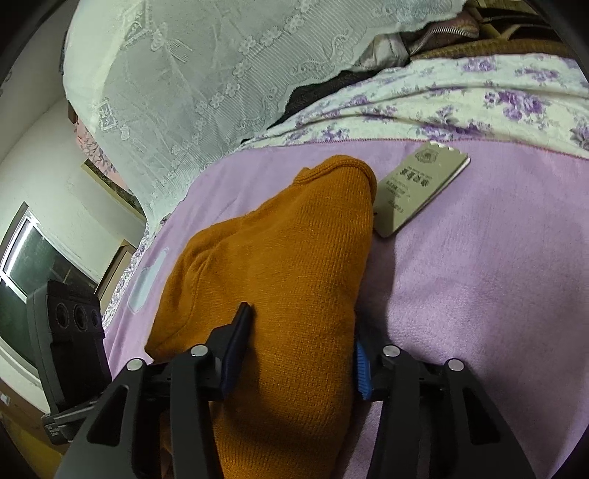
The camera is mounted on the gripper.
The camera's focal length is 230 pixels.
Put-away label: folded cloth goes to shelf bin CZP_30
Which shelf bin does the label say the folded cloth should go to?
Shelf bin CZP_30
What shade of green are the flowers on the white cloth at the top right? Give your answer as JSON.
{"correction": "The flowers are not green", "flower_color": "purple"}
What's the distance to the purple sheet at (479, 265) from the camera position?
0.082 m
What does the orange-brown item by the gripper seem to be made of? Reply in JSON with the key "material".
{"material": "knitted or woven fabric"}
Which is the more faraway one, the surface at (462, 336) or the tag at (416, 192)?
the tag at (416, 192)
How far away does the surface at (221, 273) sit from the point where this was shot?
0.150 m
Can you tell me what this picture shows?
A black gripper is at a bunched-up orange-brown piece of fabric on a purple sheet, with a small greyish tag beside it and white lace and floral cloths behind.
